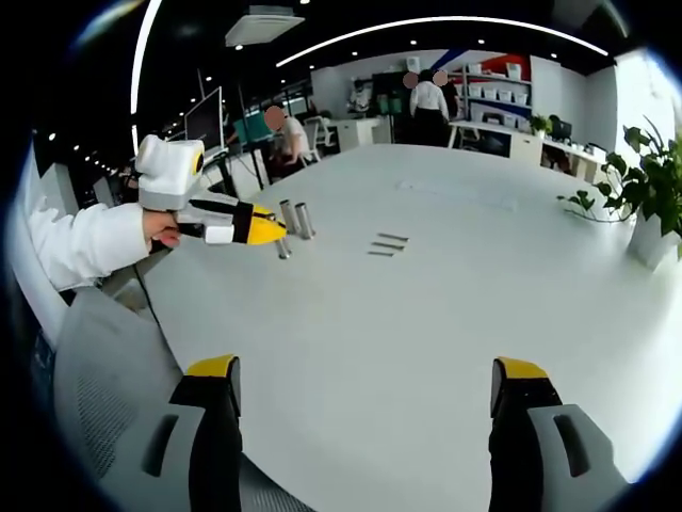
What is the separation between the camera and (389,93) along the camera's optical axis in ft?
10.087

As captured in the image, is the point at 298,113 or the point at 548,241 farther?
the point at 298,113

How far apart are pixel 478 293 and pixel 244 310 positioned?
306 millimetres

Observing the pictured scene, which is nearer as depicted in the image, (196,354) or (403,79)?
(196,354)

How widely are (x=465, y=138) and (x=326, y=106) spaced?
11.060 ft

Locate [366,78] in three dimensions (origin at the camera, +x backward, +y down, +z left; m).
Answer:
(-3.868, -4.111, -0.270)

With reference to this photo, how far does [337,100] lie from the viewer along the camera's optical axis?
174.14 inches

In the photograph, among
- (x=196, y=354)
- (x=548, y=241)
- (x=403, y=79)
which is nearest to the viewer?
(x=196, y=354)

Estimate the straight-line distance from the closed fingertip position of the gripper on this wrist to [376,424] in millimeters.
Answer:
82

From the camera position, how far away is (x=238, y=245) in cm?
42.2

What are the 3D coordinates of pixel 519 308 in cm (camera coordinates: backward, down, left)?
(-21.6, 5.7, -19.9)

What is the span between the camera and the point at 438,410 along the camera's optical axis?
154 millimetres

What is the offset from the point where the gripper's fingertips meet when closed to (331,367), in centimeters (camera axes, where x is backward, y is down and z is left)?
(-7.9, 4.2, 2.6)

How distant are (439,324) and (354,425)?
0.135 meters

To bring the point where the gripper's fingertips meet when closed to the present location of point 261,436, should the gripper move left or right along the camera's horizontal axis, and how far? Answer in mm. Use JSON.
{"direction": "left", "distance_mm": 88}

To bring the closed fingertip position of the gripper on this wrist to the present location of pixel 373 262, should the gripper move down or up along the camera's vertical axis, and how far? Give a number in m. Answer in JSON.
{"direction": "up", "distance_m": 0.060}

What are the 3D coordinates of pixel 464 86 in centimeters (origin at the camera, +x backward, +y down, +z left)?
(-330.7, -369.7, -233.3)

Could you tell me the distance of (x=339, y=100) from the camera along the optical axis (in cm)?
440.2

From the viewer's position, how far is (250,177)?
1.936 metres

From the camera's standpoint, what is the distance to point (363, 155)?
0.899 metres

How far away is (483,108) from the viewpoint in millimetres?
3378

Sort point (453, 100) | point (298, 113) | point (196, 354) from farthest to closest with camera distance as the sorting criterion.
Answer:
point (298, 113), point (453, 100), point (196, 354)

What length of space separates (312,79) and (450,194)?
5963mm

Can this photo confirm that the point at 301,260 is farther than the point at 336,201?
No

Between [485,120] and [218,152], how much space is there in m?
5.039

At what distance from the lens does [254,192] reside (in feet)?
6.640

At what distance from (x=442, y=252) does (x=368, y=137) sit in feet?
11.598
